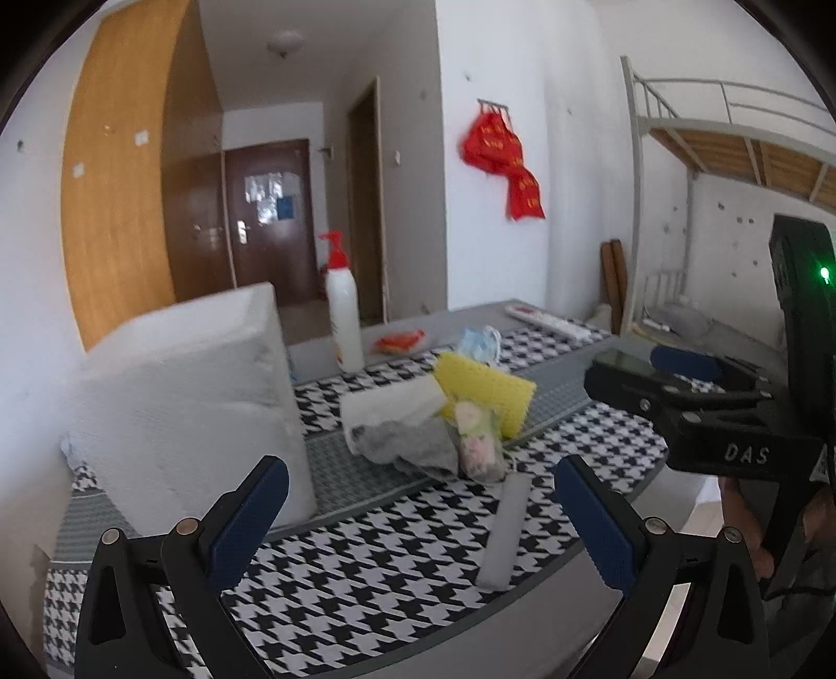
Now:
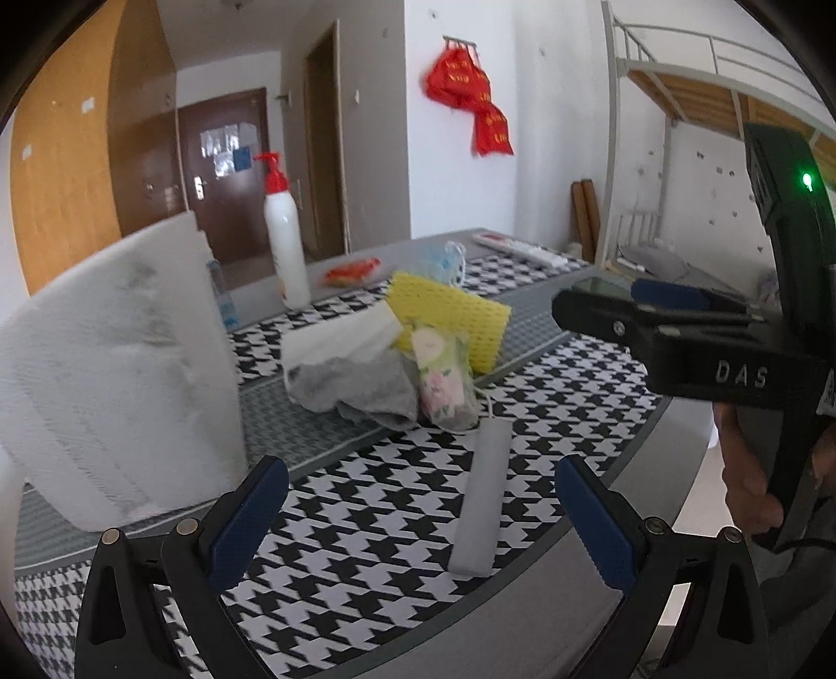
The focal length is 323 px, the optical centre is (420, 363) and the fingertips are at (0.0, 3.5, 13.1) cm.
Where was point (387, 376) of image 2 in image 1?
[435, 439]
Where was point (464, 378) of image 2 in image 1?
[495, 442]
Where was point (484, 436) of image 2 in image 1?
[508, 488]
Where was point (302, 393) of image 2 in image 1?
[366, 448]
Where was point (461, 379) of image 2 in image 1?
[493, 443]
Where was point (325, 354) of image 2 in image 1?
[381, 417]
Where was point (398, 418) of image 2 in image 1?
[443, 472]
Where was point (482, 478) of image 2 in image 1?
[504, 519]
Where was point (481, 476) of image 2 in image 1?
[504, 517]
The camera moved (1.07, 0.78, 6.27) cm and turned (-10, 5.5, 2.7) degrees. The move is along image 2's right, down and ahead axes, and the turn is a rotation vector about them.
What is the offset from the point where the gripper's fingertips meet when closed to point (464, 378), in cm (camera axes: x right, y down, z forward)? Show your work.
In image 1: (495, 442)
Lens distortion: small
Without the rotation = (495, 442) rotated by (10, -5.5, -2.7) degrees = (464, 381)
Parallax in y = 381 − 378 = 3 px, too small to triangulate
Estimated depth ≈ 21.7 cm
Right of the camera = (x − centre x) × depth / focal length = (464 − 420) × 21.7 / 323 = 3.0 cm
Down from the camera = (y − centre y) × depth / focal length = (378 − 363) × 21.7 / 323 = 1.0 cm
From the fingertips = (right, down, depth) − fingertips = (3.0, 1.0, 21.7) − (0.0, 3.5, 13.1) = (3.0, -2.5, 8.6) cm
Is that point where the fingertips would close? no
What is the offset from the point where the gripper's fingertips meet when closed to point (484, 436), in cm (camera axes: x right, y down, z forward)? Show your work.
In image 1: (508, 488)
Lens distortion: too large to triangulate
Estimated depth ≈ 20.2 cm
Right of the camera ≈ 4.1 cm
Down from the camera ≈ 4.7 cm
From the fingertips = (right, down, depth) − fingertips = (4.1, 4.7, 20.2) − (0.0, 3.5, 13.1) = (4.1, 1.2, 7.1) cm
Is that point where the fingertips would close? no
